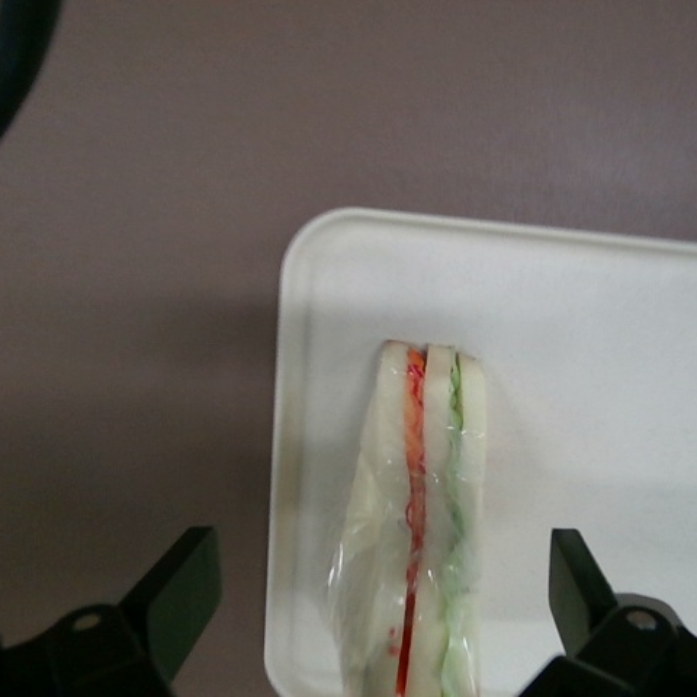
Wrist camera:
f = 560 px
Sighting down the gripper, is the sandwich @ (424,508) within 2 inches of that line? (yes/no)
yes
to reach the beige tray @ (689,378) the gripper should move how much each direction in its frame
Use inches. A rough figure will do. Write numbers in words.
right by five inches, up by one inch, forward by four inches
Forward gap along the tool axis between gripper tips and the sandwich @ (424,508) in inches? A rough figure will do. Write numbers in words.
three inches
